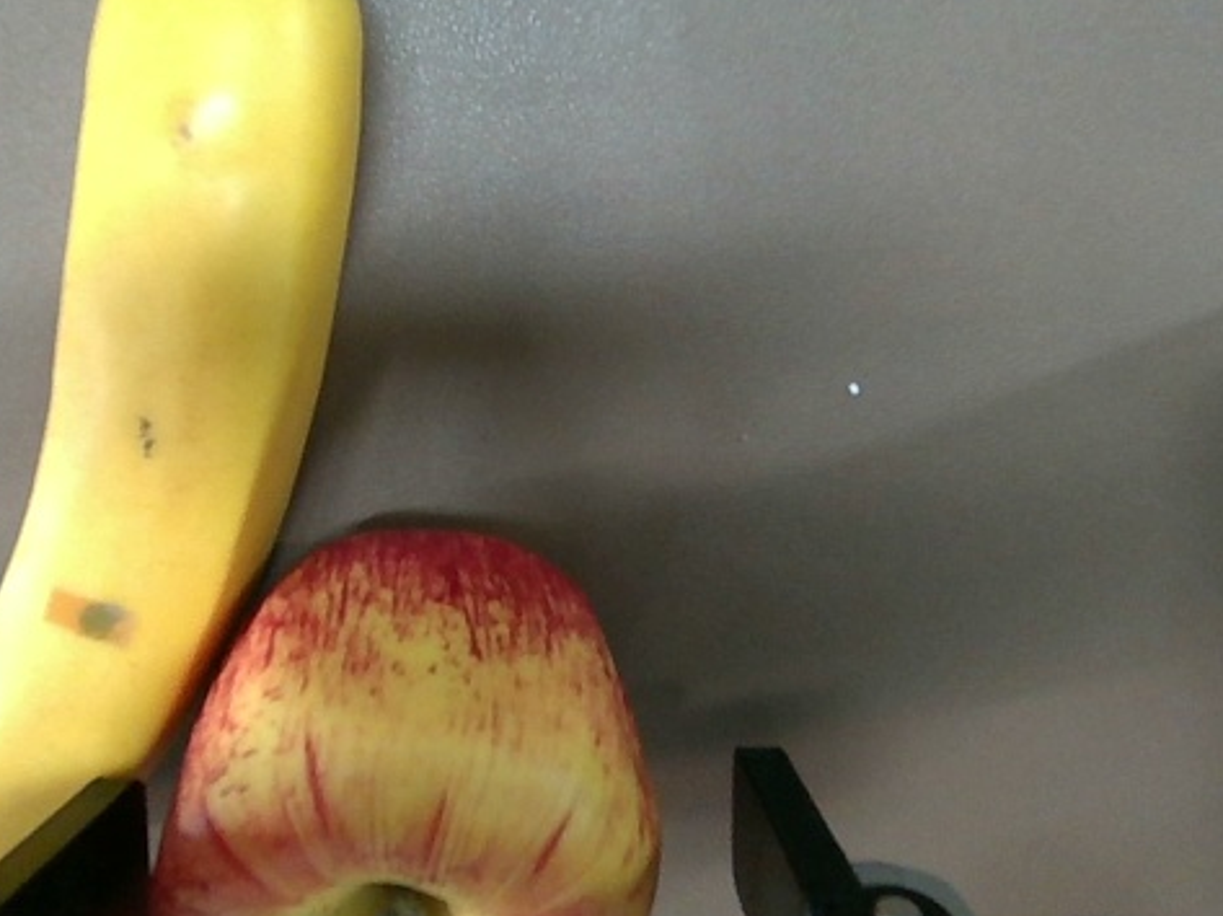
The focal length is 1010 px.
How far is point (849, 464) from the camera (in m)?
0.171
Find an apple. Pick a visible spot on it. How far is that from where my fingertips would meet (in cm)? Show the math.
Where the fingertips would meet: pixel (444, 776), depth ≈ 16.4 cm
Apple: pixel (409, 787), depth ≈ 11.3 cm
Forward = object depth − fingertip depth = 11.3 − 16.4 = -5.1 cm
Right of the fingertips ≈ -0.1 cm
Down from the fingertips ≈ -1.8 cm
Straight-line distance = √(forward² + right² + down²) = √((-5.1)² + (-0.1)² + (-1.8)²) = 5.4 cm
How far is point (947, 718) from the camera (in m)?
0.183
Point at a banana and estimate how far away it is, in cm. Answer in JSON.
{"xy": [177, 386], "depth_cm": 13.1}
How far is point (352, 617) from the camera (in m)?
0.129
